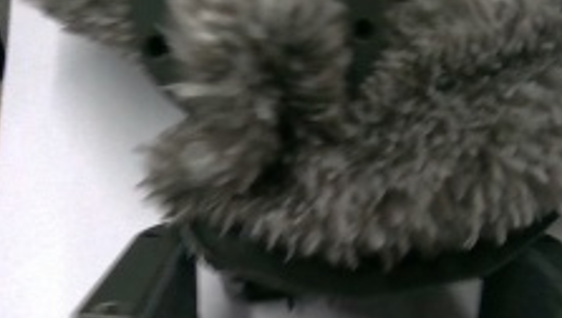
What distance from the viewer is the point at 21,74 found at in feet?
0.505

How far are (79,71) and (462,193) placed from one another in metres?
0.117

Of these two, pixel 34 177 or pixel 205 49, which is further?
pixel 34 177

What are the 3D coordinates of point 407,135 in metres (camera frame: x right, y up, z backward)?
(0.017, 0.003, -0.075)

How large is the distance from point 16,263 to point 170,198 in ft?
0.237

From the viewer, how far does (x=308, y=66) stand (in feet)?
0.226

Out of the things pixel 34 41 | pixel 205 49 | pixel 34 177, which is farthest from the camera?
pixel 34 41

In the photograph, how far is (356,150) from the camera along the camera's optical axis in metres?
0.072

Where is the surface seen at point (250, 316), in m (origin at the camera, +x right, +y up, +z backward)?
(-0.006, -0.033, -0.110)

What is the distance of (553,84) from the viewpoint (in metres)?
0.077

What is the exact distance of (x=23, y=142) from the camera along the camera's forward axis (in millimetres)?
140

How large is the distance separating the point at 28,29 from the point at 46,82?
0.024m

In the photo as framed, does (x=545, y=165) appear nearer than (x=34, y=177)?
Yes

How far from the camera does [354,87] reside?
0.075 metres

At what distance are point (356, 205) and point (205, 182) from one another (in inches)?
0.75

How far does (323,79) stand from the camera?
71 millimetres

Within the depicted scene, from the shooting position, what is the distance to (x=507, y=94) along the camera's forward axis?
0.260 feet

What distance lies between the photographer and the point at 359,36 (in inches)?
2.93

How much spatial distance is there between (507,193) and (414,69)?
2.1cm

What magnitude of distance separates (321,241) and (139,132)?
83 millimetres

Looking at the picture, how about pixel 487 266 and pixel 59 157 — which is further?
pixel 59 157

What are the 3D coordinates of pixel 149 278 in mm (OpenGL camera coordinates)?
(-17, -16, -70)

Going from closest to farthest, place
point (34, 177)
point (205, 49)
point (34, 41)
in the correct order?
point (205, 49), point (34, 177), point (34, 41)
